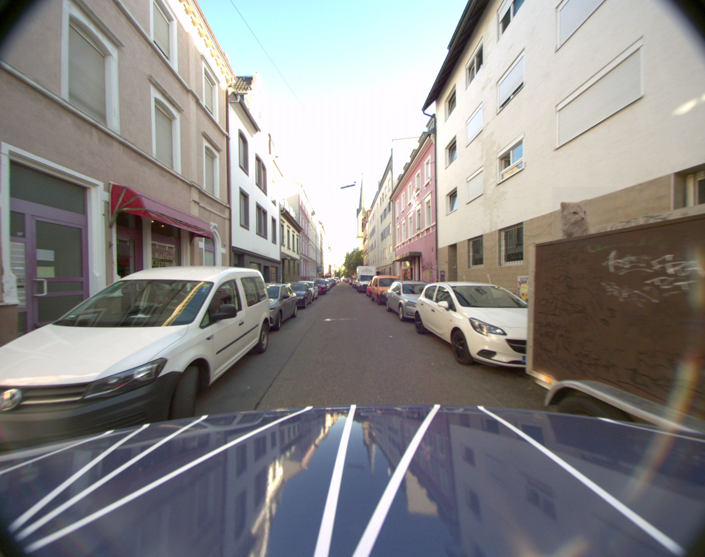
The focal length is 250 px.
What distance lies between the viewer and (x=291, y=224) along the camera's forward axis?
92.4 feet

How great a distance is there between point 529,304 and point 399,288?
7.59 metres

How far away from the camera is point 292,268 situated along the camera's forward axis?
27810 mm

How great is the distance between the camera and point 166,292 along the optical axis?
3369 mm

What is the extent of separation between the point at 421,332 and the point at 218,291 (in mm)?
5013

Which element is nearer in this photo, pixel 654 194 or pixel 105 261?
pixel 654 194

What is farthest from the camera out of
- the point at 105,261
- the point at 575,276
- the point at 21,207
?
the point at 105,261

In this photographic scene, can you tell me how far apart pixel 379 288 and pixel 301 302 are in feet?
15.5

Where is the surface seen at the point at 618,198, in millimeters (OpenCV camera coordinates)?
(5817, -1818, 5432)

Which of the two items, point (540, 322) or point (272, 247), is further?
point (272, 247)

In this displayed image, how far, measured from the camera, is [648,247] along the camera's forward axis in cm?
175

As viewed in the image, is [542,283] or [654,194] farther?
[654,194]

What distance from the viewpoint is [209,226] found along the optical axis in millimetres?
10754

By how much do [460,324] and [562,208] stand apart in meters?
5.33

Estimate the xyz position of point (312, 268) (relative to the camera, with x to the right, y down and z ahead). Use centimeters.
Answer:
(-770, -242, 4559)

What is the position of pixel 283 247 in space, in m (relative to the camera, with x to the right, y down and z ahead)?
(-6.89, -3.33, 24.35)

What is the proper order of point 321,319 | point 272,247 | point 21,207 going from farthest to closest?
1. point 272,247
2. point 321,319
3. point 21,207

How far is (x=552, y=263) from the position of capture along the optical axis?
2.53 meters

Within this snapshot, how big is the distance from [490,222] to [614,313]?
948cm

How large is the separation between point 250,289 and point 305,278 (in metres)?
32.5

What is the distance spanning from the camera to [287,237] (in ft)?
85.1

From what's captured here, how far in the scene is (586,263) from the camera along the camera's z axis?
219cm

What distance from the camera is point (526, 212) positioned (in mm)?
8231
